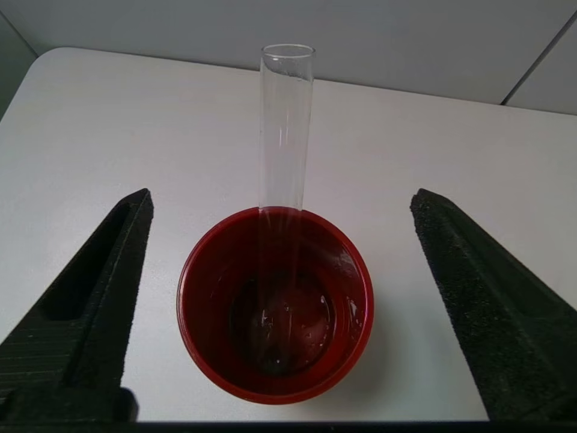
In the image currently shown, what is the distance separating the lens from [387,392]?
0.23 metres

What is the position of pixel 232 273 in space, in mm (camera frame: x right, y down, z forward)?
(-32, 33, 218)

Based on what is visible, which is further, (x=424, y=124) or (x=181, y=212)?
(x=424, y=124)

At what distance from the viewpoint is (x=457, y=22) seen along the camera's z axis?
0.794 feet

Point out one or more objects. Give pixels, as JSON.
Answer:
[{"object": "cup", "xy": [208, 336]}, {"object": "empty clear tube", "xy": [286, 119]}]

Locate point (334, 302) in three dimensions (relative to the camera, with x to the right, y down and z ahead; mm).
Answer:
(26, 49, 226)

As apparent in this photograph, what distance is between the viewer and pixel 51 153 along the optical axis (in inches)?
11.49

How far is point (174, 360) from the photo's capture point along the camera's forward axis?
0.24 metres

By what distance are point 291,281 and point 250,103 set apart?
14.9 centimetres

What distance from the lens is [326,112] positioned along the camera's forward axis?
0.30 meters

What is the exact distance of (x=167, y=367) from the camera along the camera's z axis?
23.7 centimetres

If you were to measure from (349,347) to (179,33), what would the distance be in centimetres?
25.9

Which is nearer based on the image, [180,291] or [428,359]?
[180,291]

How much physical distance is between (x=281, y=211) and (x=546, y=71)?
21.3 cm

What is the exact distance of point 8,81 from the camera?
1.362 ft

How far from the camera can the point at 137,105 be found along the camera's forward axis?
307 millimetres

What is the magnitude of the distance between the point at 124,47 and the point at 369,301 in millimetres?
298

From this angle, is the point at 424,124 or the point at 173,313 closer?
the point at 173,313
